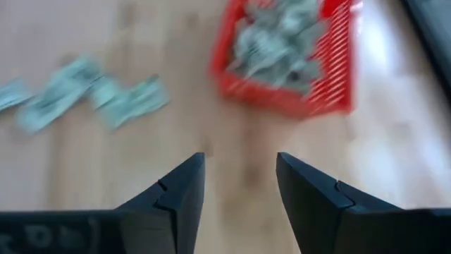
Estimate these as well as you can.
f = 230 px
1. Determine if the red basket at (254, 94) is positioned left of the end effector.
Nope
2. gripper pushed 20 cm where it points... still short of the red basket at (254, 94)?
Nope
